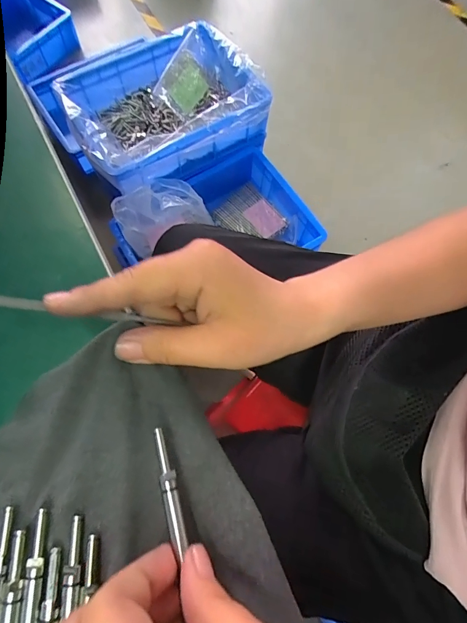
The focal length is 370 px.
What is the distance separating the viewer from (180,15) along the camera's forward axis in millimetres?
1207

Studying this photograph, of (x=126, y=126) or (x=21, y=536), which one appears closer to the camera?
(x=21, y=536)

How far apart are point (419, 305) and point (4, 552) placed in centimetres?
28.2

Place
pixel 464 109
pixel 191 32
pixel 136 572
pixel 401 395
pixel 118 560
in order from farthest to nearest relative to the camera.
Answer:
1. pixel 464 109
2. pixel 191 32
3. pixel 401 395
4. pixel 118 560
5. pixel 136 572

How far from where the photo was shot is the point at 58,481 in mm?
180

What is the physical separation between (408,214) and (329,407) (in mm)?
1439

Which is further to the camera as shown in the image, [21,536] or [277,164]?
[277,164]

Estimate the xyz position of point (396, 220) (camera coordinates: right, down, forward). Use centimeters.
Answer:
(69.1, -38.5, 156.5)

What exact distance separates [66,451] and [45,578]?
0.053 m

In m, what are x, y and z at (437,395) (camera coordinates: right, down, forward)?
(0.159, 0.066, 0.287)

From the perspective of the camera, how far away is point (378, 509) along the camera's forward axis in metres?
0.292

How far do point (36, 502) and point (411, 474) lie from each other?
25.9cm

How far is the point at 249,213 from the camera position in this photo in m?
0.894

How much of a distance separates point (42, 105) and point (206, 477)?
1.072 metres

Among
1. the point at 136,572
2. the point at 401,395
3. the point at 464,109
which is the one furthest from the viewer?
the point at 464,109

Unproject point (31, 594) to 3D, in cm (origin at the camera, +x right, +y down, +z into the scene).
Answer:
(-8.8, 12.3, 16.1)

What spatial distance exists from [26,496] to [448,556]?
287 millimetres

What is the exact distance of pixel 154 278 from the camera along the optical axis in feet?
0.583

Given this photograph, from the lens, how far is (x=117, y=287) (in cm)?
17.6

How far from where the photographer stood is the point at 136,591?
0.437 ft

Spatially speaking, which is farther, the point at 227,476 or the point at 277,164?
the point at 277,164

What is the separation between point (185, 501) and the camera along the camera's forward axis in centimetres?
17.6

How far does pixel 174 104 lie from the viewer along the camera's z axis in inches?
31.92
